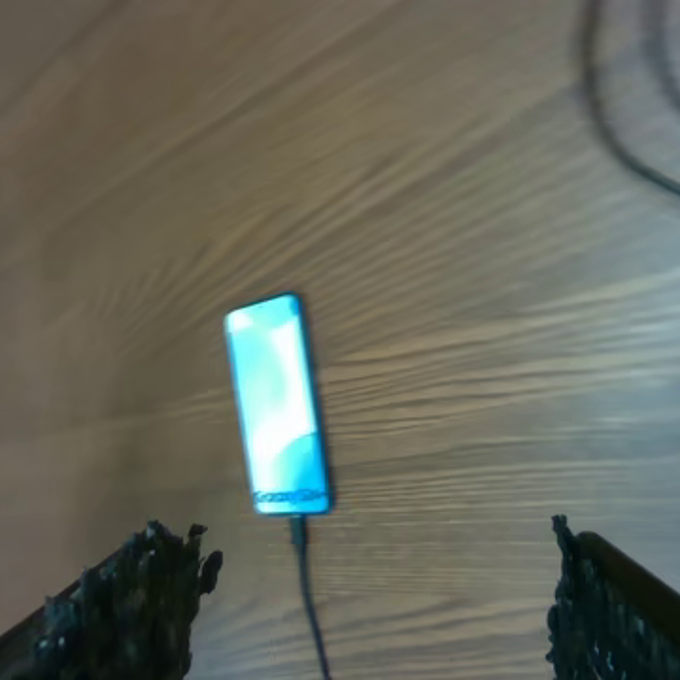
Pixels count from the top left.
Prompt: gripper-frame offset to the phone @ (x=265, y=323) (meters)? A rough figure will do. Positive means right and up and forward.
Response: (-0.09, -0.11, 0.34)

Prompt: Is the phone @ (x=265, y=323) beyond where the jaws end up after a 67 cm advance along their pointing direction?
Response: No

